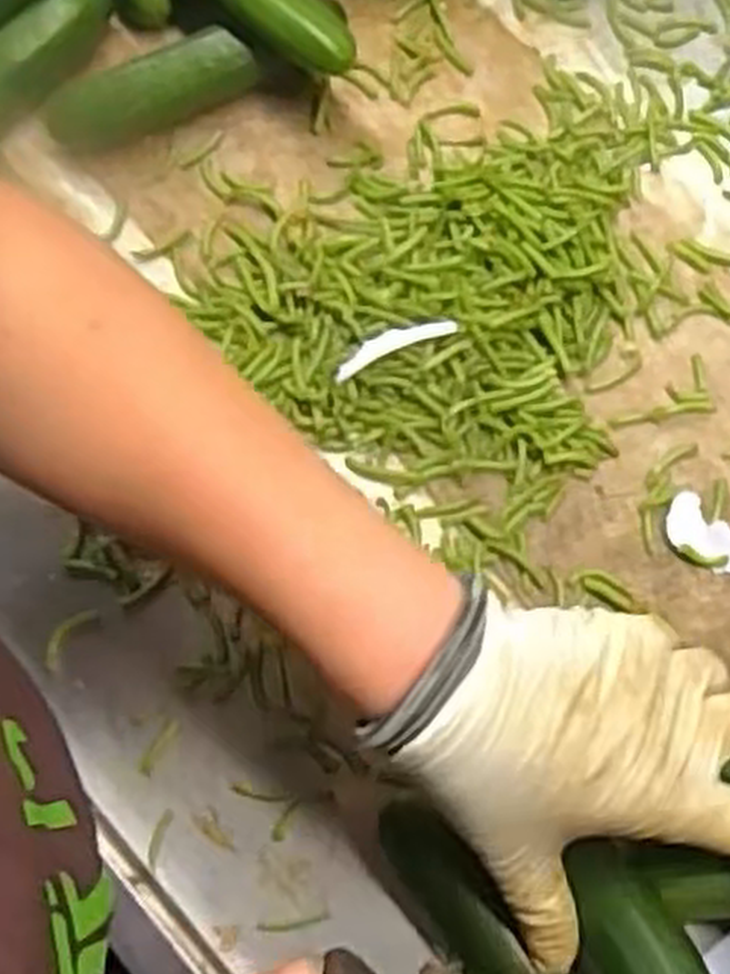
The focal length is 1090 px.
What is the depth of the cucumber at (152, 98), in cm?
50.5
